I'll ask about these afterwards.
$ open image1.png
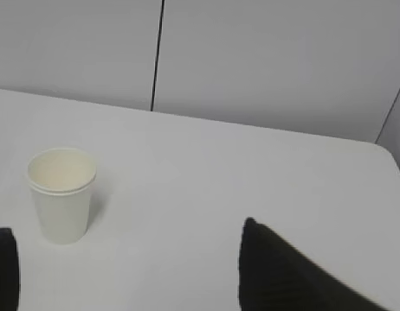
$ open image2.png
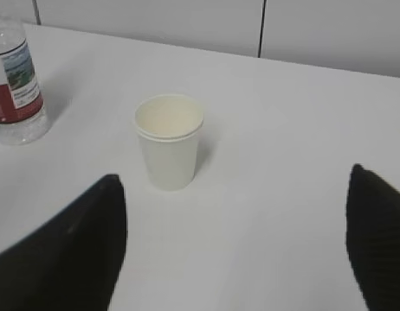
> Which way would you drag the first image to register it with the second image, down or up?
up
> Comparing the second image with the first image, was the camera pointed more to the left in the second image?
yes
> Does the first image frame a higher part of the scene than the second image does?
yes
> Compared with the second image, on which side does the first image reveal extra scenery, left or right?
right
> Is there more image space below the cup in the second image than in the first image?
yes
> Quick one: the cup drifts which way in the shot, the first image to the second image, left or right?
right
